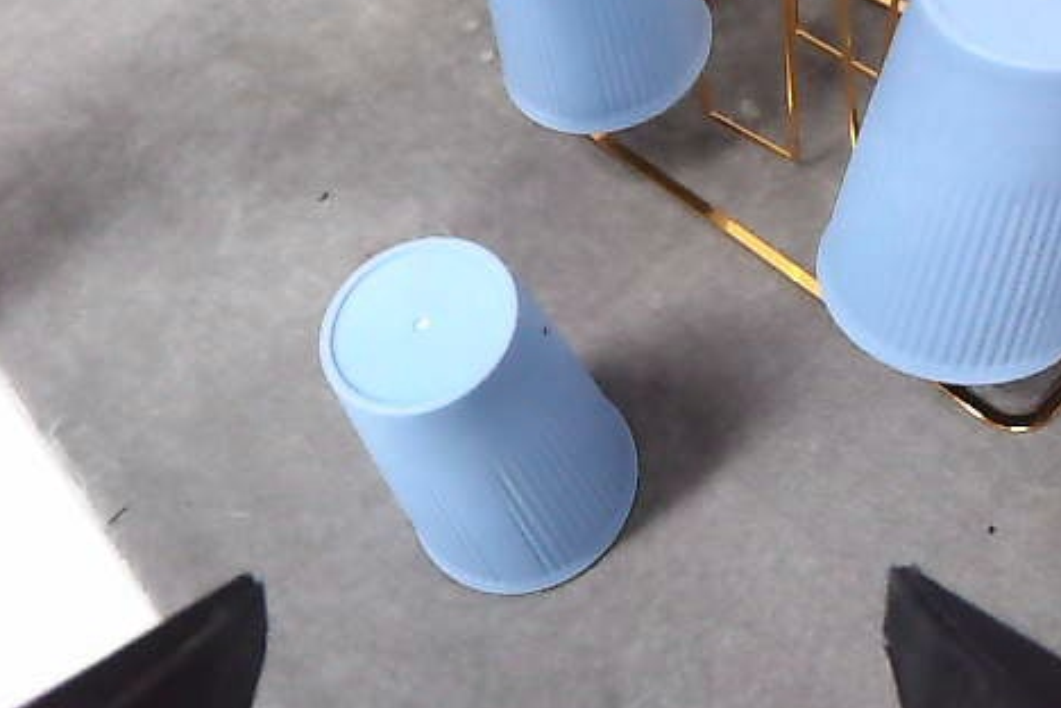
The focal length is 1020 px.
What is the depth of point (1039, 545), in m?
0.311
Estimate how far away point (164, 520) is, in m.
0.387
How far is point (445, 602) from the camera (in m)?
0.346
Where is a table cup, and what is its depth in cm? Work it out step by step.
Pixel: (479, 418)
Endpoints: (378, 472), (577, 357)
Size in the image = sqrt((577 - 378)**2 + (472 - 357)**2) = 230 px
True size ~ 6.5 cm
Depth = focal length * true size / size in the image = 1020 * 6.5 / 230 = 28.8 cm
